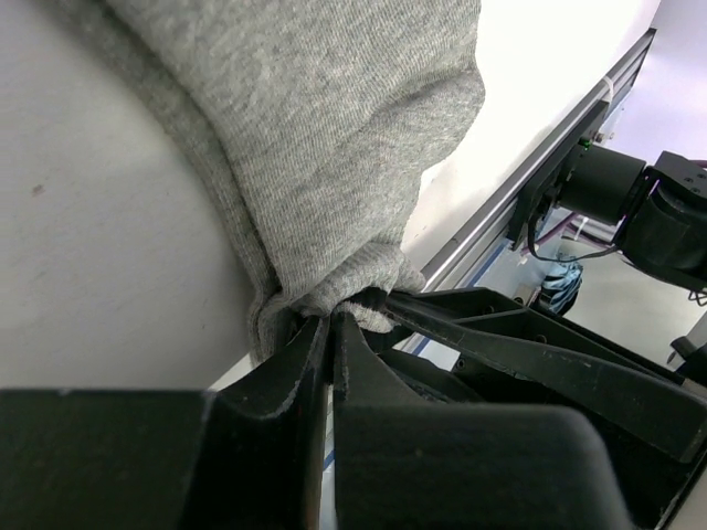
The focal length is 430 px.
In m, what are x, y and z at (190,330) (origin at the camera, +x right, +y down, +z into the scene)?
(-0.043, 0.017, 0.116)

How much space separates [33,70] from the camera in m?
0.063

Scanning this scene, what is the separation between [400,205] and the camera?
0.488ft

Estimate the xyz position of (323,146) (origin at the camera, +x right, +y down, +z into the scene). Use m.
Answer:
(-0.008, -0.032, 0.115)

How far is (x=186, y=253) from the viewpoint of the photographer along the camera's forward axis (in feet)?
0.337

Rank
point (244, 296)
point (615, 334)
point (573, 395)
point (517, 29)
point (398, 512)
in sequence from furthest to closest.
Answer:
point (615, 334) → point (517, 29) → point (573, 395) → point (244, 296) → point (398, 512)

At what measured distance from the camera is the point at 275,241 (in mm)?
117

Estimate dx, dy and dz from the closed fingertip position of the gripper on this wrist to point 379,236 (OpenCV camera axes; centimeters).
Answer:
(1.6, -2.9, 0.6)

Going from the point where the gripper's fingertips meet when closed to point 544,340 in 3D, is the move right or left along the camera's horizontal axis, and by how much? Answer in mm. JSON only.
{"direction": "right", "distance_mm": 82}

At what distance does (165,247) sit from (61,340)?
2.8 cm

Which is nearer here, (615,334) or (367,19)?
(367,19)

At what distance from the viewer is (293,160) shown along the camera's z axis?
4.34 inches

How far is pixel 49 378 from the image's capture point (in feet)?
0.291

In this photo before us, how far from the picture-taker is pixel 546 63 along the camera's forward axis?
254 millimetres

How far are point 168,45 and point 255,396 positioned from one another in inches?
2.51

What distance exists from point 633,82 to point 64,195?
70.9 cm

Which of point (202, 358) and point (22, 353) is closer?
point (22, 353)

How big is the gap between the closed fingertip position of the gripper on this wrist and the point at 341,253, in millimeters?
29

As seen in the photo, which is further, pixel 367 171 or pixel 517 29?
pixel 517 29

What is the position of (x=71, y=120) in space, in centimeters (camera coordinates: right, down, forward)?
(-4.6, -2.4, 7.0)

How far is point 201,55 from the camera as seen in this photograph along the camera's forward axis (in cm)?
8.1

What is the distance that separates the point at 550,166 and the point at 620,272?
579 mm

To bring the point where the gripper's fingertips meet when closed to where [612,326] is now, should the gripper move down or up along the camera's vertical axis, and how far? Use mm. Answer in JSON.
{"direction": "down", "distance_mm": 94}

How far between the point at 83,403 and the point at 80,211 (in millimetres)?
57

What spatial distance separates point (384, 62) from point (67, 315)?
0.322 feet

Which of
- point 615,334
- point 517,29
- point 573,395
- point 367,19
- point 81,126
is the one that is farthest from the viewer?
point 615,334

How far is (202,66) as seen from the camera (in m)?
0.082
